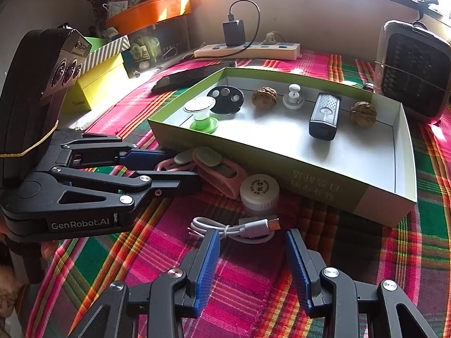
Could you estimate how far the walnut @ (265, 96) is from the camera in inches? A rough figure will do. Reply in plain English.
Close to 8in.
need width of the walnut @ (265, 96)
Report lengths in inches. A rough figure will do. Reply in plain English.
It's about 1in across.
